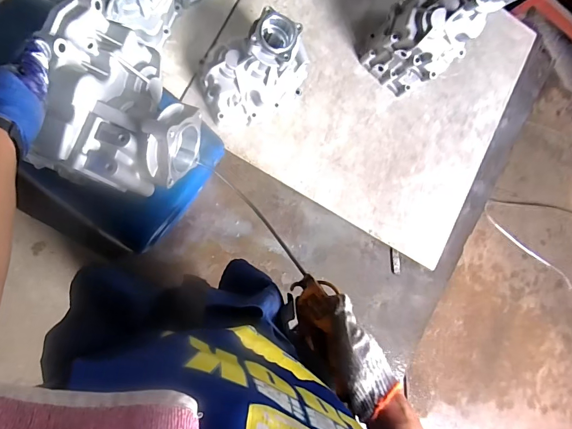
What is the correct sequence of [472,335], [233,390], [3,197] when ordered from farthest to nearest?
[472,335]
[3,197]
[233,390]

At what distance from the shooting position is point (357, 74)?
3.398 ft

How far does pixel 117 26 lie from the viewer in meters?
0.495

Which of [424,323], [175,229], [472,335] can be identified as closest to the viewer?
[175,229]

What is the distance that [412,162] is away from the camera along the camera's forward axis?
1.067 m

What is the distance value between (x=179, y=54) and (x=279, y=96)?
0.264 meters

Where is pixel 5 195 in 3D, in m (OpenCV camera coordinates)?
(-0.252, -0.018, 0.299)

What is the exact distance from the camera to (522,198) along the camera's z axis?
166.0 cm

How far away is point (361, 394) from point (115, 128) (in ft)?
1.420

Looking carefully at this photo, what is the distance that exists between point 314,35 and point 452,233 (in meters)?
0.642

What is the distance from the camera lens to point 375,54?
1001 mm

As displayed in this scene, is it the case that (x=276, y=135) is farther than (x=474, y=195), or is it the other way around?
(x=474, y=195)

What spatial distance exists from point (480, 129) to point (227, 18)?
0.761 m

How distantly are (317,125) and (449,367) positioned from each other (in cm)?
116.9

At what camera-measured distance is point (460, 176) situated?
110.7 cm

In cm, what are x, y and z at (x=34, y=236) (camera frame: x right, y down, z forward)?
(-83.1, 7.2, 110.7)

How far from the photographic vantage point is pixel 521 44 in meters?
1.213

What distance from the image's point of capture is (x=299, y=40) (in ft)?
2.646

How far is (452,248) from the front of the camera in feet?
3.544

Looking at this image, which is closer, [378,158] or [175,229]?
[175,229]

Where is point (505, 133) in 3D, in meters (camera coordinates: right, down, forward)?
(0.623, -0.233, 1.204)

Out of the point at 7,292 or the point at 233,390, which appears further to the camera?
the point at 7,292

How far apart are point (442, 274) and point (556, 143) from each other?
1073 mm
